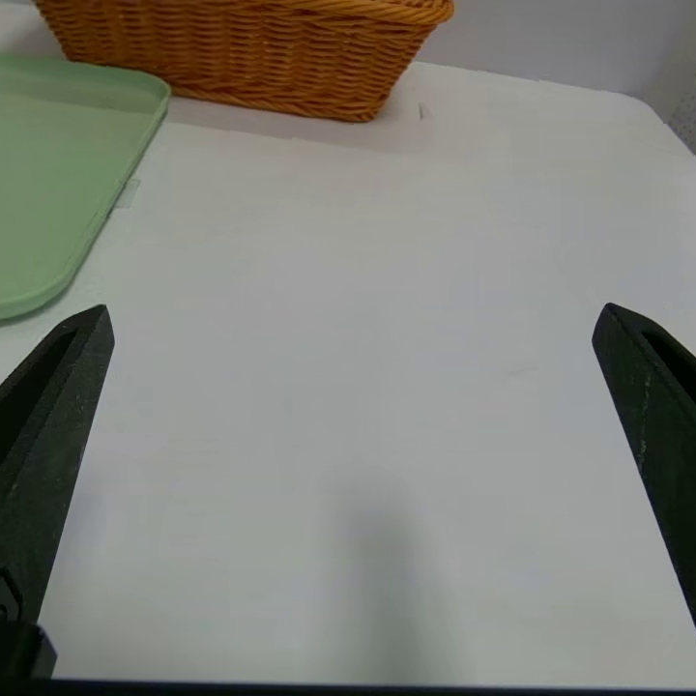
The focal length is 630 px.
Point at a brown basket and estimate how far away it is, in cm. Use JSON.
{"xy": [298, 56], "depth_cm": 41.2}
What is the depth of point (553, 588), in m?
0.19
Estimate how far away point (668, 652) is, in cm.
18.0
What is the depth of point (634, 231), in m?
0.39
